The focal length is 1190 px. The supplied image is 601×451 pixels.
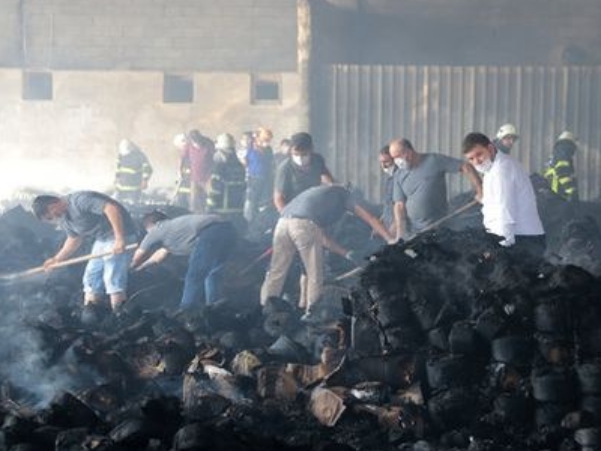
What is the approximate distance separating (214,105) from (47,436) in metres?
20.4

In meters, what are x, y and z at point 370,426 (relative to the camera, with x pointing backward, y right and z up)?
(-8.18, 0.48, -1.38)

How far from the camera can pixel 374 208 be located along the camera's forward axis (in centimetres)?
1734

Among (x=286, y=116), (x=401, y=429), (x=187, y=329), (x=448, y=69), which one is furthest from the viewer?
(x=286, y=116)

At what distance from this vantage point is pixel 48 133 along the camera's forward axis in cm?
2757

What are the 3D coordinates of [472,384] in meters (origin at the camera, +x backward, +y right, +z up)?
(-8.36, 1.21, -1.12)

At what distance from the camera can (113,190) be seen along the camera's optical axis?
2614cm

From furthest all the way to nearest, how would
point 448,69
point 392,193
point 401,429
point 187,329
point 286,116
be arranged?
1. point 286,116
2. point 448,69
3. point 392,193
4. point 187,329
5. point 401,429

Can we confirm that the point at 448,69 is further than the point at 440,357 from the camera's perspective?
Yes

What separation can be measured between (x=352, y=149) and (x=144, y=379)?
1340cm

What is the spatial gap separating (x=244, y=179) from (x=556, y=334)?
328 inches

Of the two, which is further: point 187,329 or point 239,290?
point 239,290

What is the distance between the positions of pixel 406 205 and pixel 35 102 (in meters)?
16.5

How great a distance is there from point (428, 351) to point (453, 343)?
28cm

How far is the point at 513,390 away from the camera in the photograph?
8.21m

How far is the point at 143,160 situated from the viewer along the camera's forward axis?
74.4ft

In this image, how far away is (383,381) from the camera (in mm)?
8606

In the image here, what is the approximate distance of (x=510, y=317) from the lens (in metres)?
8.57

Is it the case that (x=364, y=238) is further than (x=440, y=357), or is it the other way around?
(x=364, y=238)

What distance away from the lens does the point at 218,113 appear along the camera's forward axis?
26646mm

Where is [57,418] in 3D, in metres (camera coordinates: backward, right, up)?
(-7.07, -1.42, -1.13)

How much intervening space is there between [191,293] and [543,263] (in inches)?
172

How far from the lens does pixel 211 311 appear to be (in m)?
11.5
